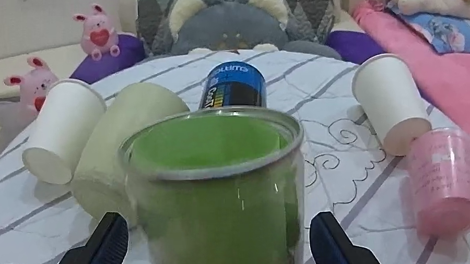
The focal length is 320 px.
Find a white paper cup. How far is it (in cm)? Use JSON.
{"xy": [384, 87], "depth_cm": 27.1}
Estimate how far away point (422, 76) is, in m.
0.686
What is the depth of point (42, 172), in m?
0.262
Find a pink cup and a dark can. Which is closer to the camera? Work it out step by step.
Pink cup: at (445, 160), depth ≈ 18.8 cm
Dark can: at (233, 82), depth ≈ 28.3 cm
Comparison: 18.8 < 28.3
Closer: pink cup
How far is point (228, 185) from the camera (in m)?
0.086
